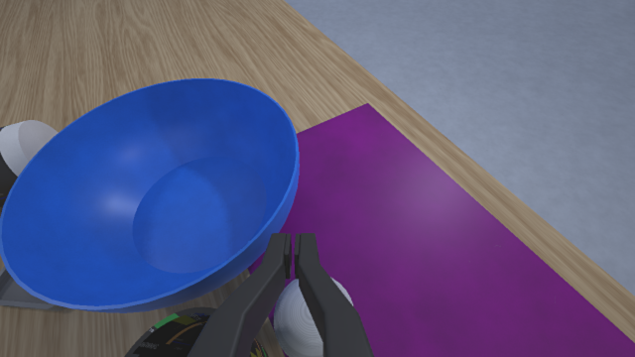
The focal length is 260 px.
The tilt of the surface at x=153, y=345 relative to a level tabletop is 85 deg.
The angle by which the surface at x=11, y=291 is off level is 0 deg.
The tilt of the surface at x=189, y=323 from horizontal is 85 deg.
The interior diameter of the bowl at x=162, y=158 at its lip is 19.8 cm.
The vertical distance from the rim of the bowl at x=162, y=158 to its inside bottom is 7.3 cm.
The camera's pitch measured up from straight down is 35 deg.
